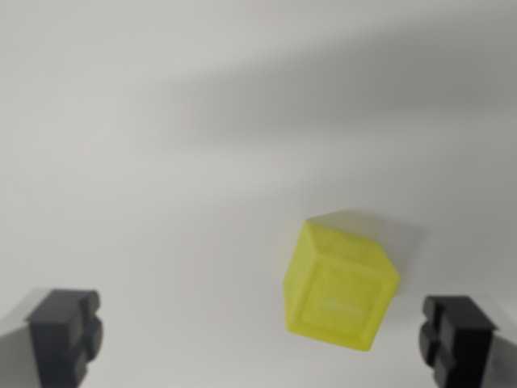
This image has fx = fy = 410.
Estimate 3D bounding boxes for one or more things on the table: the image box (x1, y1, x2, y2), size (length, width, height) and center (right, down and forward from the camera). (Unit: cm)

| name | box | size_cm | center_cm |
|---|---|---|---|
| yellow cube | [284, 221, 399, 351] | [5.8, 5.7, 5.4] | [5.0, 5.7, 27.2] |

